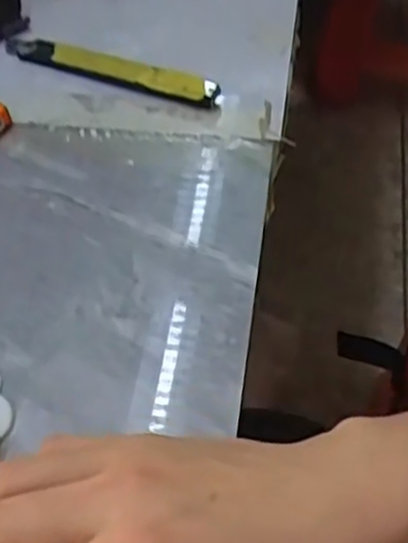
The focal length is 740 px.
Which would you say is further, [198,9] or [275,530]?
[198,9]

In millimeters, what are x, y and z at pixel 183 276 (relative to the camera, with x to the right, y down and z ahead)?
(-9, 3, 334)

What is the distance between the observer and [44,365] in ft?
1.014

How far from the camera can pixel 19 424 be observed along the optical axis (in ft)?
0.959

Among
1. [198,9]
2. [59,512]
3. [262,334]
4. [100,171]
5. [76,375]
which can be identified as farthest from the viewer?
[262,334]

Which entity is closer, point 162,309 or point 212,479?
point 212,479

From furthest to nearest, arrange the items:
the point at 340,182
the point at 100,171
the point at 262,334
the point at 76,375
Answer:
1. the point at 340,182
2. the point at 262,334
3. the point at 100,171
4. the point at 76,375

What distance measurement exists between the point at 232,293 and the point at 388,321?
956mm

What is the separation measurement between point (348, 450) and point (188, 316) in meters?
0.096

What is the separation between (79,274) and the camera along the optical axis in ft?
1.107

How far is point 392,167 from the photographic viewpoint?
140.9 cm

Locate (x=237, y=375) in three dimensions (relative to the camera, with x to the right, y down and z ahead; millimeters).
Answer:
(14, 43, 302)

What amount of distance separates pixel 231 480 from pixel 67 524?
0.053 m

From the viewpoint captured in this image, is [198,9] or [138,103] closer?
[138,103]

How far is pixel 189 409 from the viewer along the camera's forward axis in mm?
293

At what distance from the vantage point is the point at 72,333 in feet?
1.045

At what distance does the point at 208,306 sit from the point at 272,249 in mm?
901

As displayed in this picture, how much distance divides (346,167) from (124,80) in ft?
3.367

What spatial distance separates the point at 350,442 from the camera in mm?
260

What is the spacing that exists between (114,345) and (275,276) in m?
0.910

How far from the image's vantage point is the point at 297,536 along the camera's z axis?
225mm

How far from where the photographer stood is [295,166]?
130.2 centimetres

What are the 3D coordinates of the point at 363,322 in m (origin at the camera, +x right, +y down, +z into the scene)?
(0.264, 0.086, 1.231)
